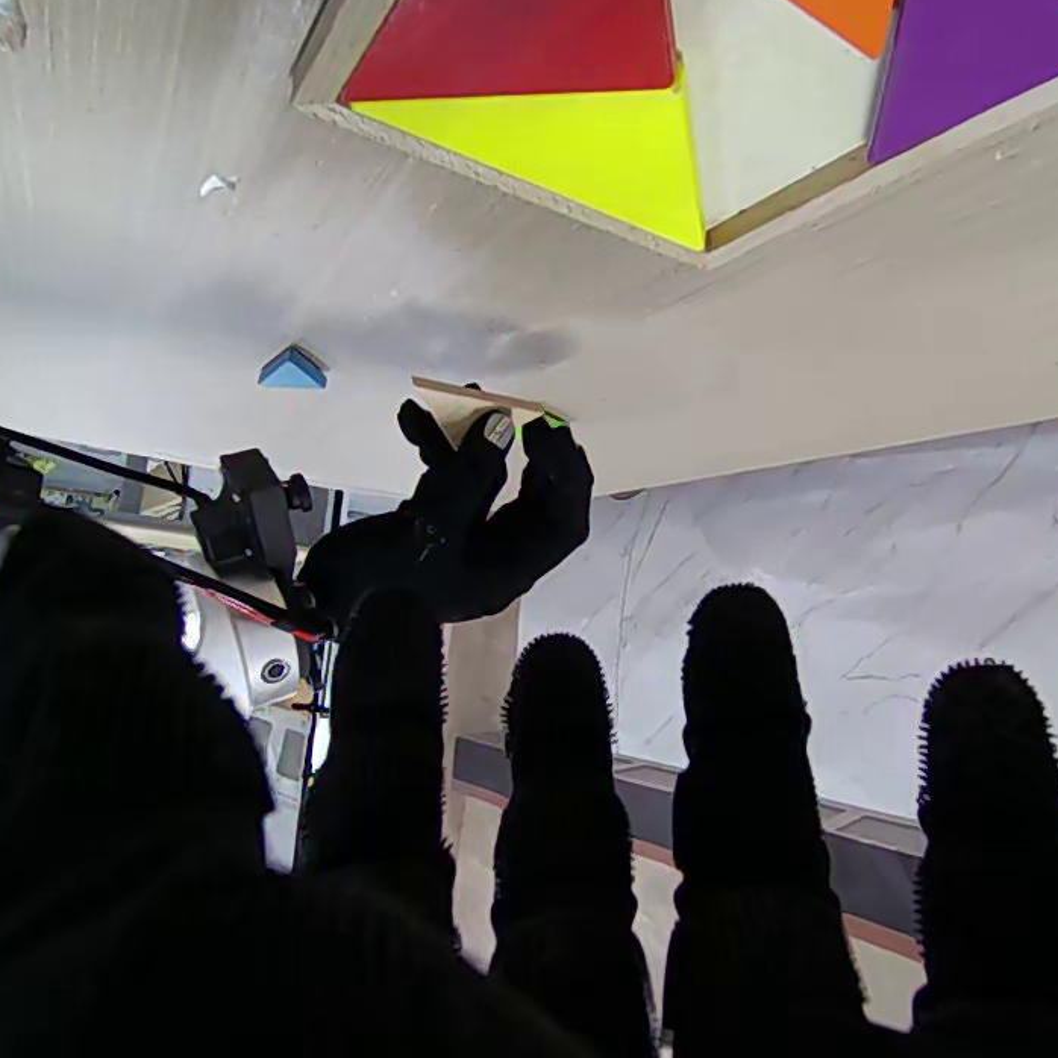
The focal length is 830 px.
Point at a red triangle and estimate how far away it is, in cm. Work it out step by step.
Position in the image: (496, 29)
Edge pixels: (377, 35), (670, 23)
Span in pixels = √((670 - 377)² + (35 - 23)²) = 293 px
Real span ≈ 7.2 cm
Depth = focal length · real span / span in pixels = 830 · 7.2 / 293 = 20.4 cm
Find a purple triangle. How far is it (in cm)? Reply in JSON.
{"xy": [995, 32], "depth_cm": 18.6}
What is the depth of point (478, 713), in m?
1.108
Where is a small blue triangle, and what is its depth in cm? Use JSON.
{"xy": [294, 370], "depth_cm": 50.8}
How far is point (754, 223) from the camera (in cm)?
28.2
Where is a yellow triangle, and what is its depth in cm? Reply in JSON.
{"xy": [597, 146], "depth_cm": 24.2}
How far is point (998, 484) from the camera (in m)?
0.578
